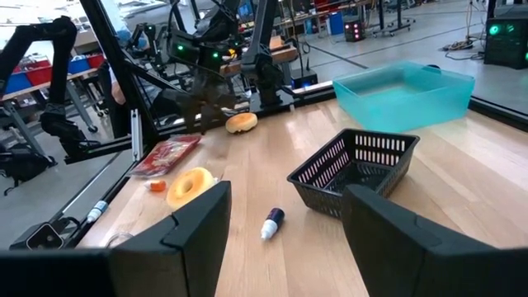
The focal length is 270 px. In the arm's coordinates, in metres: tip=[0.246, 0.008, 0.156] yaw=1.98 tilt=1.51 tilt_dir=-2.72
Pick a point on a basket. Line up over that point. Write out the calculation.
Basket: pixel (359, 166)
Where the gripper would land: below the picture
Offset right in the picture ≈ 0.101 m
Offset up in the picture ≈ 0.275 m
Picture right, in the arm's axes = (cos(yaw), sin(yaw)) = (cos(1.98), sin(1.98)) = (-0.398, 0.917)
Picture up, in the arm's axes = (-sin(yaw), cos(yaw)) = (-0.917, -0.398)
Move = offset right * picture right + offset up * picture up = 0.101 * (-0.398, 0.917) + 0.275 * (-0.917, -0.398) = (-0.292, -0.017) m
New position = tip + move = (0.246, 0.008) + (-0.292, -0.017) = (-0.046, -0.009) m
Length of the move = sqrt((-0.292)^2 + (-0.017)^2) = 0.292 m
Lined up before the move (within 0.02 m)? 0.292 >= 0.02, so no
